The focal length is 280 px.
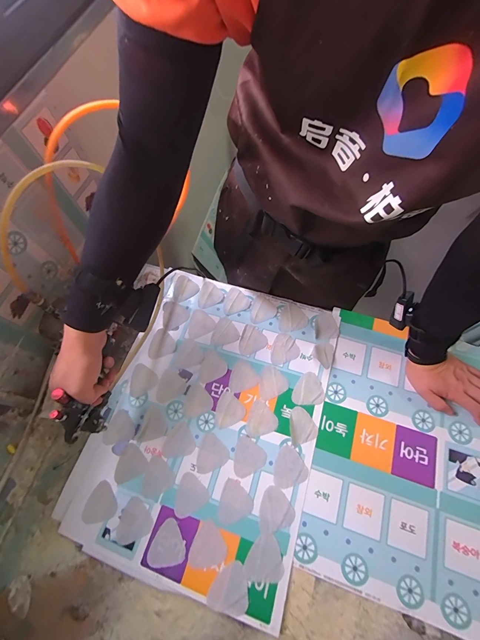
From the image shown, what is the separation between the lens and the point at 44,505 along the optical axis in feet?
1.621

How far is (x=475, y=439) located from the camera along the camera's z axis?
518 millimetres

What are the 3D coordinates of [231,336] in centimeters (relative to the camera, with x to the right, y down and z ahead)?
(-1.8, 3.5, 59.3)

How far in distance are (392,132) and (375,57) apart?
6.0 cm

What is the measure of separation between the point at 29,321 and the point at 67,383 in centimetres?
24.6

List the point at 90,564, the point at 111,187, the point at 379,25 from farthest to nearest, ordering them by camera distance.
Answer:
the point at 90,564, the point at 111,187, the point at 379,25

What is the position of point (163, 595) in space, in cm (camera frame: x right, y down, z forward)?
(-11.9, 42.5, 43.6)

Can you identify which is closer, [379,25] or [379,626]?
[379,25]

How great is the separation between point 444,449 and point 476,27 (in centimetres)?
58.2

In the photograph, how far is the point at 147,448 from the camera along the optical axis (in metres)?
0.519

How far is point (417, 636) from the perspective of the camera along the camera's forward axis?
1.305 feet

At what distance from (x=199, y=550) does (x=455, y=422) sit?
0.508 m

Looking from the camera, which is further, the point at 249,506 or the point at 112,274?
the point at 249,506

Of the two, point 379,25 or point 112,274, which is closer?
point 379,25

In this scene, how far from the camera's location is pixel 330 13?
19.3 cm

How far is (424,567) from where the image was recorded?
44.6 cm

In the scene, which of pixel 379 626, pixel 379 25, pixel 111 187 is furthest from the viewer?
pixel 379 626

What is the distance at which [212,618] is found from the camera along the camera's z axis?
1.396 ft

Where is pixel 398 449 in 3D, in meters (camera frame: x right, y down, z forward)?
(0.287, 0.235, 0.510)

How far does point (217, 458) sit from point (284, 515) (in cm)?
14.2

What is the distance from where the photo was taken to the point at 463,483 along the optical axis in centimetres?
49.2

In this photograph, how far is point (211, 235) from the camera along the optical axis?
1255 millimetres

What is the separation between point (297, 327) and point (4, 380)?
1.835 ft
